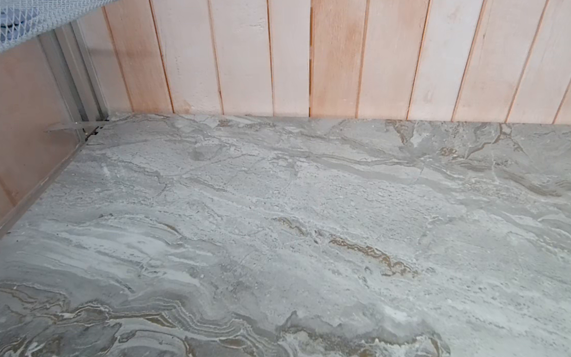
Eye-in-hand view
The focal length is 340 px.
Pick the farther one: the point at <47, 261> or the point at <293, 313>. the point at <47, 261>
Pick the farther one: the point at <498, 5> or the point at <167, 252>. the point at <498, 5>
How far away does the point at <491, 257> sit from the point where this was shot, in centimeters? 25.7 cm
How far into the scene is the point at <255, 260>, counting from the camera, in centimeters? 26.6 cm
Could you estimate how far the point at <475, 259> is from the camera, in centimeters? 25.6 cm
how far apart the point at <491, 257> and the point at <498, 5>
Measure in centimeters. 30.1 cm
